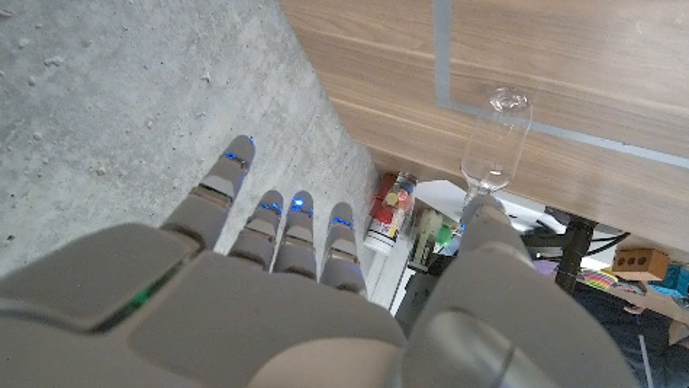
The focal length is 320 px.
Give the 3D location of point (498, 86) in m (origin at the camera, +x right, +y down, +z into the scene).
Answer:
(0.186, -0.119, 0.380)

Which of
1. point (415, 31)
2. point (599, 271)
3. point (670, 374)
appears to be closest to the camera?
point (415, 31)

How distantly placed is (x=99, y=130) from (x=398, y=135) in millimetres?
464

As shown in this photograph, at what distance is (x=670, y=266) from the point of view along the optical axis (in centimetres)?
69.6

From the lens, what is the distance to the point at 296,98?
53.8 cm

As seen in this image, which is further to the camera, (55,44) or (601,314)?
(601,314)

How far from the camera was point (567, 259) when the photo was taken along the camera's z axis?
0.62m

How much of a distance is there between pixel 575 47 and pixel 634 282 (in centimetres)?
92.8

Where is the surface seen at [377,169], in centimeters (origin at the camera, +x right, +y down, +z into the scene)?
(11.0, -7.2, 102.5)

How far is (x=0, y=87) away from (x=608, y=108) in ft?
1.74

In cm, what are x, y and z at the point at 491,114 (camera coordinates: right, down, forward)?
(18.5, -9.2, 39.6)

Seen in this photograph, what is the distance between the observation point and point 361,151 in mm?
864

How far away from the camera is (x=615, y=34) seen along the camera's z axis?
26.3 cm

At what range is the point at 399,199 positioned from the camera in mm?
924

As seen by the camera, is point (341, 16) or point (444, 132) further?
point (444, 132)

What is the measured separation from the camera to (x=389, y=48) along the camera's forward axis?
0.41m

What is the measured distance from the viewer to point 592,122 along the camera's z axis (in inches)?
14.28

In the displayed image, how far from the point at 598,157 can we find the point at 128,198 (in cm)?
56.6

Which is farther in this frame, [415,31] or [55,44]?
[415,31]

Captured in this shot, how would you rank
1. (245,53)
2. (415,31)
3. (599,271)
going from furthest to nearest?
(599,271)
(245,53)
(415,31)

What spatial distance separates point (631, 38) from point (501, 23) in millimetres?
105

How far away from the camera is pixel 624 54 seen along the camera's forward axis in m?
0.28

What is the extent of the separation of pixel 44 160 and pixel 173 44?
5.76 inches
